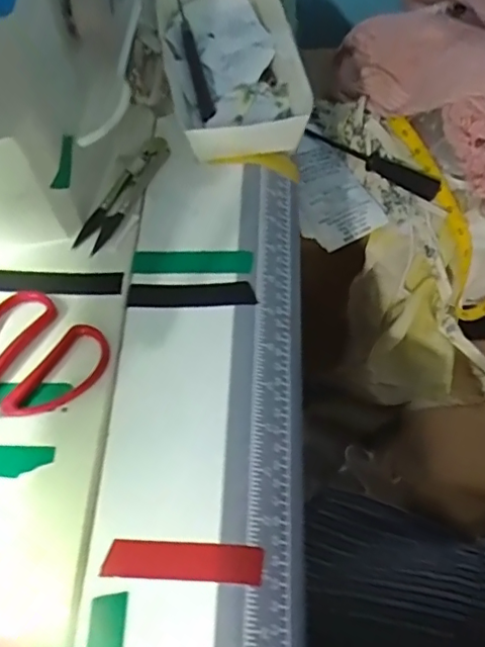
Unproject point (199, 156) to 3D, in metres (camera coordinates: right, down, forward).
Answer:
(-0.030, -0.117, 0.398)

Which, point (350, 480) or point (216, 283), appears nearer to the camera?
point (216, 283)

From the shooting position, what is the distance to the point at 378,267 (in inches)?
24.40

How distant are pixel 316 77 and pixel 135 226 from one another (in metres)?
0.407

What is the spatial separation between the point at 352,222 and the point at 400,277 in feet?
0.286

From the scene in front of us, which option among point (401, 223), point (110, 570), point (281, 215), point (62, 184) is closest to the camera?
point (110, 570)

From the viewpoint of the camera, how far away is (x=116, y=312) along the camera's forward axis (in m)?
0.339

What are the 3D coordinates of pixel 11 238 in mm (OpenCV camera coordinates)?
(-151, -56, 371)

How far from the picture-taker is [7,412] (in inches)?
12.05

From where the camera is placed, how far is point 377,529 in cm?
44.2

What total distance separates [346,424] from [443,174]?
2.013ft

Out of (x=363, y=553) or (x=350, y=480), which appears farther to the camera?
(x=350, y=480)

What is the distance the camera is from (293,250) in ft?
1.279

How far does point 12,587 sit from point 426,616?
0.282 meters

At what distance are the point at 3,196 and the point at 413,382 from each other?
19.16 inches

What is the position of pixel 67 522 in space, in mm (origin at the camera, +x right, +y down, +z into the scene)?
(-87, 99, 277)

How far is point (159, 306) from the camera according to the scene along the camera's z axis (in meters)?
0.342

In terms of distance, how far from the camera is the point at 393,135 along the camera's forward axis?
0.608 m

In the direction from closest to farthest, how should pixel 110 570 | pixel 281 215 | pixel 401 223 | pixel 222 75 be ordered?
pixel 110 570 < pixel 281 215 < pixel 222 75 < pixel 401 223

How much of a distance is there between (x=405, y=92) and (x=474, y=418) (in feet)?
1.175

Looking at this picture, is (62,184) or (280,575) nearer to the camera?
(280,575)

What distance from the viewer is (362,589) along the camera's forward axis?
0.402 m

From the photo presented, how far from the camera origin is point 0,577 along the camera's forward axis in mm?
267
